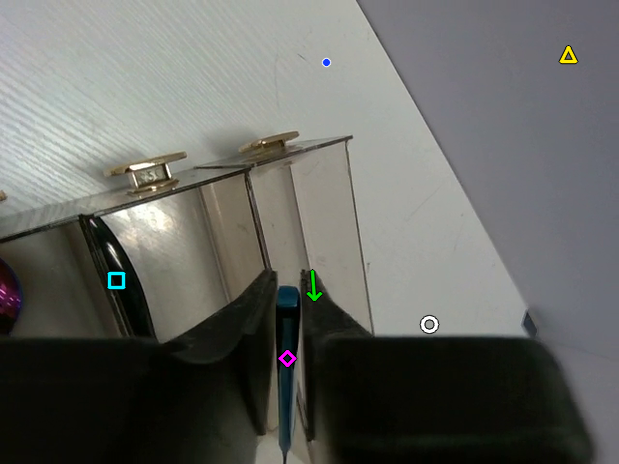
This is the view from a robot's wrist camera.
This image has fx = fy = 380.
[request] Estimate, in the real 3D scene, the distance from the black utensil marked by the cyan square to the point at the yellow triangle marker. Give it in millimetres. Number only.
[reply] 346
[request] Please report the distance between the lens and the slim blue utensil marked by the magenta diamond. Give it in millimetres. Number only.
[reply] 138
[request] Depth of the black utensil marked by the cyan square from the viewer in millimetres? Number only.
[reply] 208
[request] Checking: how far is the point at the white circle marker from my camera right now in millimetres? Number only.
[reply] 467
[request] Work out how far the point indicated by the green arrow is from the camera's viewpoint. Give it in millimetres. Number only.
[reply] 108
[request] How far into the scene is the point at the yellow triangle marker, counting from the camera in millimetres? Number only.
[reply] 278
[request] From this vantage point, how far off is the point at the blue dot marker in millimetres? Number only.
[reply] 306
